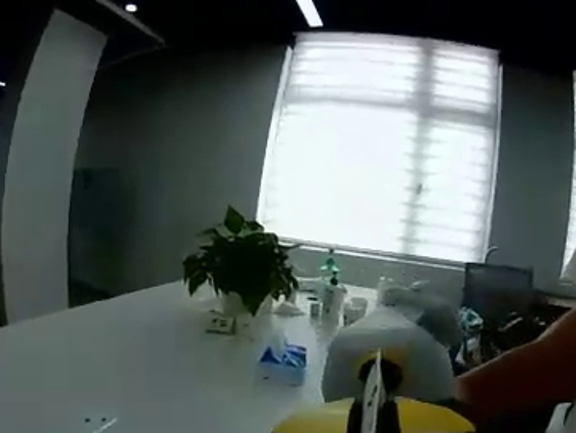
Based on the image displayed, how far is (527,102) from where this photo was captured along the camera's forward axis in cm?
193.8

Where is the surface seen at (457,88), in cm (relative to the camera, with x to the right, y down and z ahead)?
(121.4, -100.1, 216.3)

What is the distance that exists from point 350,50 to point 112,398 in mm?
2653

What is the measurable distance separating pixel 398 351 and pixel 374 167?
2289 mm

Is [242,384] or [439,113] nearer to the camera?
[242,384]

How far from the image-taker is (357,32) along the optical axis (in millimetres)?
2373

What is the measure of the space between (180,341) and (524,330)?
4.970ft

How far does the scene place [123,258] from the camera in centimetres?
289.9

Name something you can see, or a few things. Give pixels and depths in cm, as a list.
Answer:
- potted plant (241, 265): 101.6 cm

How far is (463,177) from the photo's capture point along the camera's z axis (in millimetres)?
2132

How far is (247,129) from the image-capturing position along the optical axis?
102.34 inches

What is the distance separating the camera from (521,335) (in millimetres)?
1271

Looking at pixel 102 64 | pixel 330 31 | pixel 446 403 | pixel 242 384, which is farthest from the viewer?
pixel 102 64

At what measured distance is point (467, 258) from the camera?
210.8 cm

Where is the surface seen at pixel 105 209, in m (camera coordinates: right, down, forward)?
(-1.826, -0.107, 2.984)

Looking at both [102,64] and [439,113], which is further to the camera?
[102,64]

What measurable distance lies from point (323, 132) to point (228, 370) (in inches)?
79.09

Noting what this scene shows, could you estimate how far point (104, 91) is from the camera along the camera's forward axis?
10.332 feet
